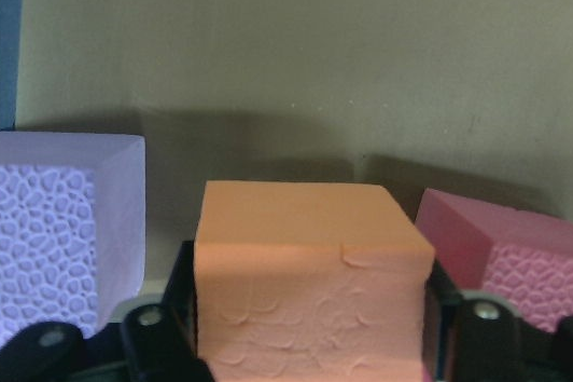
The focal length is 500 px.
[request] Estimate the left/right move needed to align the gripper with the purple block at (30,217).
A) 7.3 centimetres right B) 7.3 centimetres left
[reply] B
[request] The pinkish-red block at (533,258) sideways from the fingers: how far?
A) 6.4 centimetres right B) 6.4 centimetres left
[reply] A
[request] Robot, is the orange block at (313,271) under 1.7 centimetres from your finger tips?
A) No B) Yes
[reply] A
